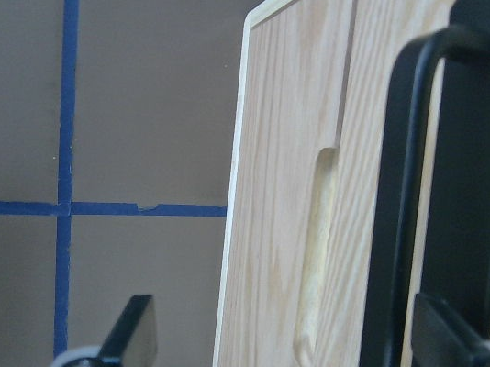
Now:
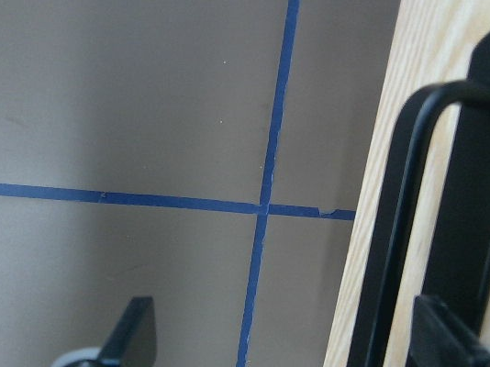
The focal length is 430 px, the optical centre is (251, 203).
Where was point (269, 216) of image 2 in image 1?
[72, 216]
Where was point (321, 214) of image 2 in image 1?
[140, 210]
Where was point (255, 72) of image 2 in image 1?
[32, 44]
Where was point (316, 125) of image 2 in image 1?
[120, 106]
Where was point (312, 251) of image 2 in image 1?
[135, 256]
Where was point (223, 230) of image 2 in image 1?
[12, 238]
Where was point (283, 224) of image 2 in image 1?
[92, 225]
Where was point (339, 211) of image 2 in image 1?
[162, 206]
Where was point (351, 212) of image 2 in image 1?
[178, 206]
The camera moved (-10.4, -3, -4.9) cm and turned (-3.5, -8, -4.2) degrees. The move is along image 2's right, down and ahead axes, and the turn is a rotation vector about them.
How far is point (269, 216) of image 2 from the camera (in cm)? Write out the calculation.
Match in image 1: (72, 216)
Lens distortion: small
Corrected for the turn = (72, 216) rotated by (3.5, 8, 4.2) degrees = (139, 179)
Disparity in x = 139 - 269 = -130 px
Pixels from centre = 139 - 251 = -112 px
Depth = (focal length * move right - pixels from centre * move ahead) / disparity = (430 * (-10.4) - (-112) * (-4.9)) / (-130) = (-4472 - 548.8) / (-130) = -5020.8 / (-130) = 38.6 cm
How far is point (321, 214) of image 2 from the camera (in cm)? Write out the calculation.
Match in image 1: (140, 210)
Lens distortion: small
Corrected for the turn = (140, 210) rotated by (3.5, 8, 4.2) degrees = (203, 178)
Disparity in x = 203 - 321 = -118 px
Pixels from centre = 203 - 251 = -48 px
Depth = (focal length * move right - pixels from centre * move ahead) / disparity = (430 * (-10.4) - (-48) * (-4.9)) / (-118) = (-4472 - 235.2) / (-118) = -4707.2 / (-118) = 39.9 cm
